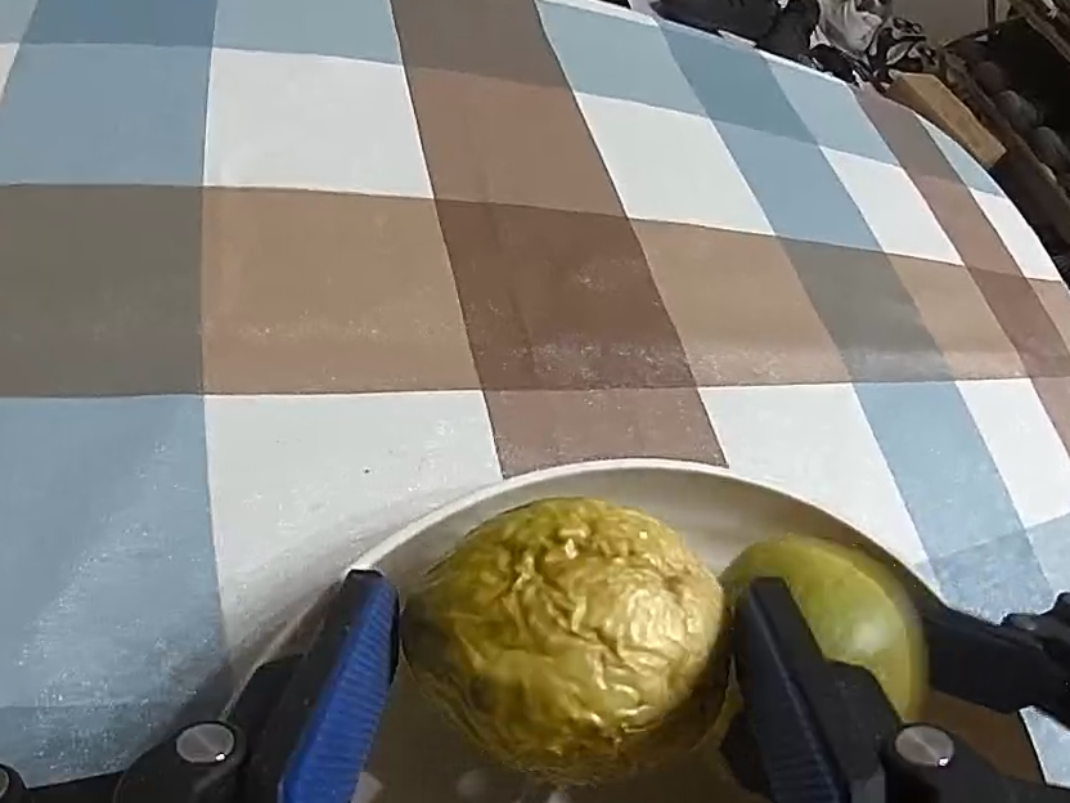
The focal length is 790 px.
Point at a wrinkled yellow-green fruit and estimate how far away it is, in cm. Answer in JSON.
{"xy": [567, 632], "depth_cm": 10.4}
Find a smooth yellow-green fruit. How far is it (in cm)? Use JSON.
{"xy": [859, 614], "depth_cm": 13.3}
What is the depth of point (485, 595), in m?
0.109
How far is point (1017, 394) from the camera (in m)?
0.295
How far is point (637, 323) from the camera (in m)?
0.220
